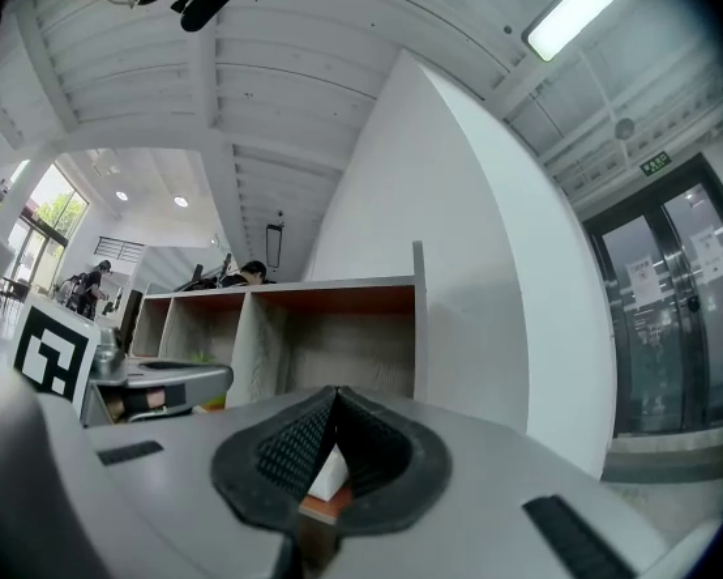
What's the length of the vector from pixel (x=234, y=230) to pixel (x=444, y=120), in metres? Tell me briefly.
Around 2.908m, point to point.
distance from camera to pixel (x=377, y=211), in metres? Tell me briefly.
Around 0.737m.
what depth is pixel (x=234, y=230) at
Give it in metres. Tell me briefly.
Roughly 2.441m.
